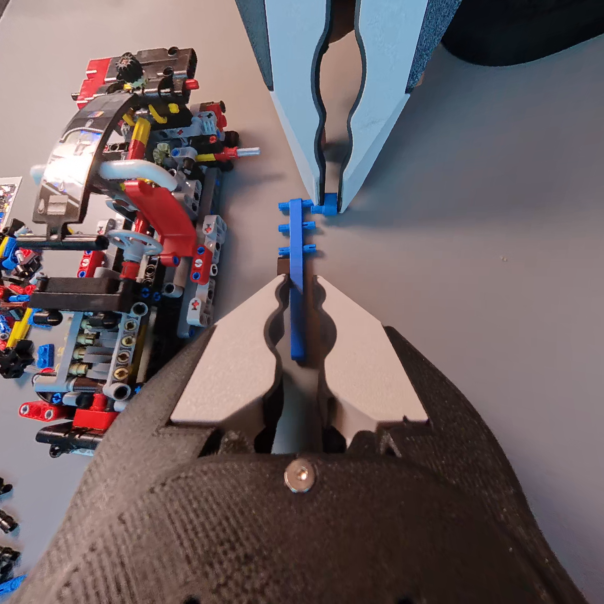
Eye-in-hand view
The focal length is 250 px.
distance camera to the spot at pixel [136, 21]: 24.5 cm
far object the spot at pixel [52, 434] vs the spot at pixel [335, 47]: The spot at pixel [335, 47]
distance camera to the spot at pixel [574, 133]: 15.0 cm
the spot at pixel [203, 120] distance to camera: 17.1 cm
